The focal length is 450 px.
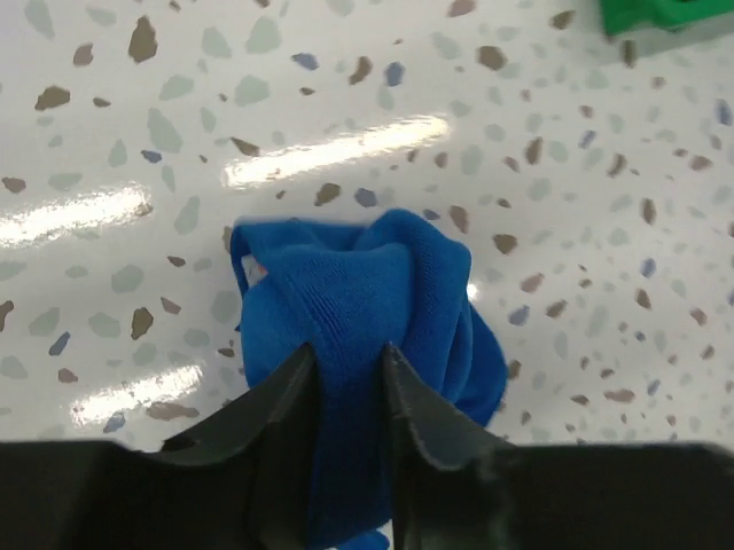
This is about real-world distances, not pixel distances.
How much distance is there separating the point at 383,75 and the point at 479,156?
0.085 m

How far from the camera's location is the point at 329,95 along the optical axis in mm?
280

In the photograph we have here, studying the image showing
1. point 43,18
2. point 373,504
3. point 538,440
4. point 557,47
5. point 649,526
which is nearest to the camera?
point 649,526

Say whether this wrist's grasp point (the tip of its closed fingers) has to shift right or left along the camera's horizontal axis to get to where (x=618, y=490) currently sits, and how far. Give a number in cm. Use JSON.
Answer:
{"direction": "right", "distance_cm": 2.6}

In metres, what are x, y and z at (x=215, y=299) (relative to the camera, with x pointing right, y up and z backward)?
(-0.100, -0.013, -0.280)

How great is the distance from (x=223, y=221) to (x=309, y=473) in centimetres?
19.4

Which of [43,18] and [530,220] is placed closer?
[43,18]

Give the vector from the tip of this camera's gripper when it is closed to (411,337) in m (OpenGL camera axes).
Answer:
(0.021, 0.003, -0.012)

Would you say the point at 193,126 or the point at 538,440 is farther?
the point at 538,440

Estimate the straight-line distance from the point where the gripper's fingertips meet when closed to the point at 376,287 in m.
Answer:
0.024

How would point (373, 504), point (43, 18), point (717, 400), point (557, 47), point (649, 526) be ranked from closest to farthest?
point (649, 526) < point (373, 504) < point (43, 18) < point (557, 47) < point (717, 400)

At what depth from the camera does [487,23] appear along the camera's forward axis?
299 mm

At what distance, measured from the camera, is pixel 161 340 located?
275 millimetres

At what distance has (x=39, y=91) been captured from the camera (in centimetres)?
24.2

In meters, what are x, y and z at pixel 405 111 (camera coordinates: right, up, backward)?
(0.020, 0.110, -0.293)

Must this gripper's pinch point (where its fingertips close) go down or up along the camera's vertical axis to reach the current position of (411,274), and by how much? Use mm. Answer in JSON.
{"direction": "up", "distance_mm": 26}

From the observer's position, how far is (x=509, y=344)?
33.7cm

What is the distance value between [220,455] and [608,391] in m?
0.379

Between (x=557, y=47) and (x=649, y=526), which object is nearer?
(x=649, y=526)

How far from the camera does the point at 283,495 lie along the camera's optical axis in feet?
0.281

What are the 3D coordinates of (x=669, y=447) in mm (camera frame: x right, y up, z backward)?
(22, -13, -34)

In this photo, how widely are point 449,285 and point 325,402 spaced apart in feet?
0.227

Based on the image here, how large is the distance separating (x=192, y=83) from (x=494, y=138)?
199 millimetres

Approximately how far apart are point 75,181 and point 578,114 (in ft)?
1.099

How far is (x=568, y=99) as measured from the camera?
0.321 meters

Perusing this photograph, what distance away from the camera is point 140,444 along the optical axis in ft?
0.921

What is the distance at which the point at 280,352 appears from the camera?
146 mm
